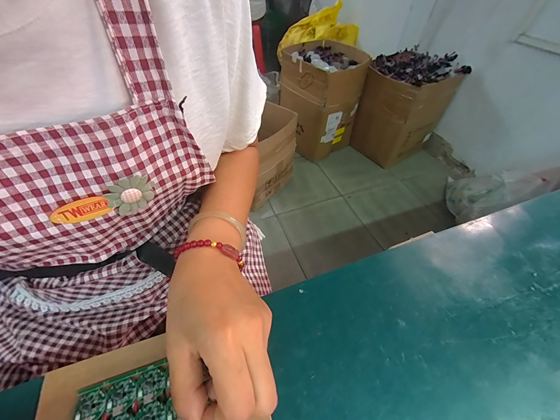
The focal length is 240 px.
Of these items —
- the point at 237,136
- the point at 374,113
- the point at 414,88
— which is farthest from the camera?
the point at 374,113

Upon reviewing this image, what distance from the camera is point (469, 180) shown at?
48.88 inches

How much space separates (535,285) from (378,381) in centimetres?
21.5

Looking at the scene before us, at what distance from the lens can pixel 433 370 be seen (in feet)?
0.704

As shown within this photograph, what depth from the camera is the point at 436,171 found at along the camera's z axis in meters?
1.489

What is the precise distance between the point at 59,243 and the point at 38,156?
0.077 metres

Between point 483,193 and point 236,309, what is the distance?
1.321 meters

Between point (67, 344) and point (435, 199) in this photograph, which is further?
point (435, 199)

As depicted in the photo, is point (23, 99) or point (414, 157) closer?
point (23, 99)

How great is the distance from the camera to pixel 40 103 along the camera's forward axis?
0.508 ft

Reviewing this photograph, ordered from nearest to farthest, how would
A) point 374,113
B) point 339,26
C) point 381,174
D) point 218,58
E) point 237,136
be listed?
point 218,58 < point 237,136 < point 374,113 < point 381,174 < point 339,26

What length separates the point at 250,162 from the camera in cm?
34.0

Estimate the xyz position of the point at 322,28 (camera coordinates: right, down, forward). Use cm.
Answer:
(27.4, -116.2, 152.9)

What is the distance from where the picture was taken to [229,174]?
0.304m

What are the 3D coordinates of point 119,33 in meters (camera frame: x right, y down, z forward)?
(-0.100, -0.110, 0.149)

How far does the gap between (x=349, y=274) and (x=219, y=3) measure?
27.2cm

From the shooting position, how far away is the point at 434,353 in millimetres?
223

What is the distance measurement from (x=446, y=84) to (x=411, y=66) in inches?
7.62

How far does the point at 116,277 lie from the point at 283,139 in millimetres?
861

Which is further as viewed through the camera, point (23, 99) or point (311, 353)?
point (311, 353)

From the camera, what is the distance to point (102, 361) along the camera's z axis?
20.7 centimetres

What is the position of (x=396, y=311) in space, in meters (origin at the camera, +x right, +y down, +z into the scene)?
(0.118, 0.104, 0.243)

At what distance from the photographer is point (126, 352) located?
0.698ft
